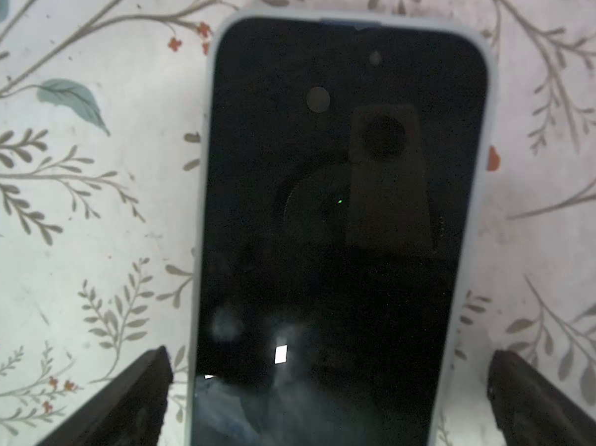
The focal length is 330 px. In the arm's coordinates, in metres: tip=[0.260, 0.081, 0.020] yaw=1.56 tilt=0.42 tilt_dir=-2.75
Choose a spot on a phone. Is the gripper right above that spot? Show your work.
Phone: pixel (349, 112)
Spot straight below the gripper: (328, 369)
Gap right in the image: about 0.006 m
Gap up in the image: about 0.068 m
Image right, in the arm's axes = (cos(yaw), sin(yaw)) = (cos(1.56), sin(1.56)) = (0.011, 1.000)
Image up, in the arm's axes = (-sin(yaw), cos(yaw)) = (-1.000, 0.011)
Move = gap right * image right + gap up * image up = 0.006 * (0.011, 1.000) + 0.068 * (-1.000, 0.011) = (-0.068, 0.007) m
Goal = tip + move = (0.260, 0.081) + (-0.068, 0.007) = (0.192, 0.088) m
Distance to move = sqrt((-0.068)^2 + 0.007^2) = 0.068 m
Lined up (within 0.02 m)? 0.068 >= 0.02, so no
